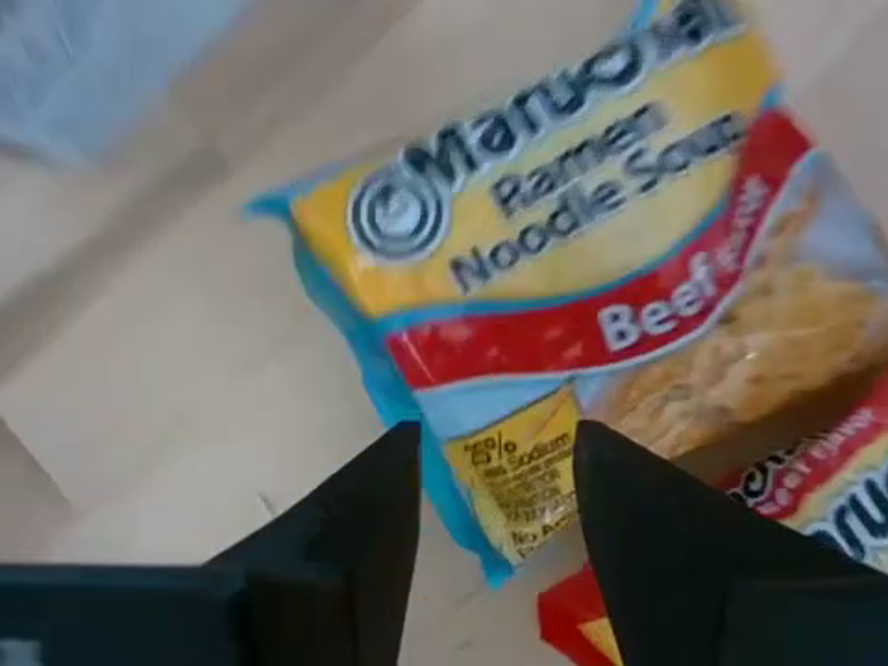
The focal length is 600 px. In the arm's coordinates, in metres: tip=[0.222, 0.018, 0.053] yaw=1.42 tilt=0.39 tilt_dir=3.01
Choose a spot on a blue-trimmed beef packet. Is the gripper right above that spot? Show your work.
Blue-trimmed beef packet: at (602, 278)
Where the gripper would land: (486, 428)
Error right in the picture ~ 0.026 m
Error up in the picture ~ 0.033 m
Picture right, in the arm's axes = (cos(yaw), sin(yaw)) = (cos(1.42), sin(1.42)) = (0.150, 0.989)
Picture up, in the arm's axes = (-sin(yaw), cos(yaw)) = (-0.989, 0.150)
Move = error right * picture right + error up * picture up = 0.026 * (0.150, 0.989) + 0.033 * (-0.989, 0.150) = (-0.029, 0.031) m
Target = tip + move = (0.222, 0.018) + (-0.029, 0.031) = (0.193, 0.049) m
Distance to move = sqrt((-0.029)**2 + 0.031**2) = 0.042 m
Lined up (within 0.02 m)? 0.042 >= 0.02, so no
